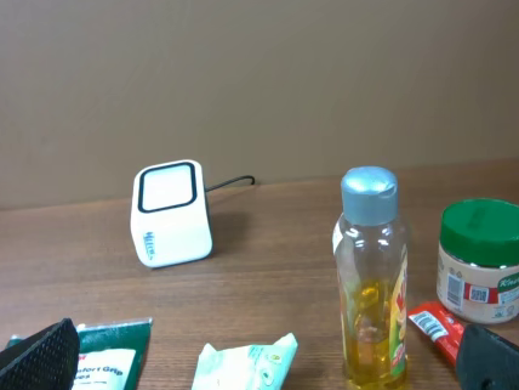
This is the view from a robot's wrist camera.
<question>How much is the width of the white-faced barcode scanner located at [170, 219] (m)? Format: JSON</question>
<answer>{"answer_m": 0.087}</answer>
<question>distance from camera to the green-lidded jar located at [488, 225] (m)? Format: JSON</question>
<answer>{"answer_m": 0.292}</answer>
<question>I'd like to know the distance between the green-lidded jar located at [488, 225] and the white-faced barcode scanner located at [170, 219]. In m, please. Format: JSON</question>
<answer>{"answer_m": 0.315}</answer>
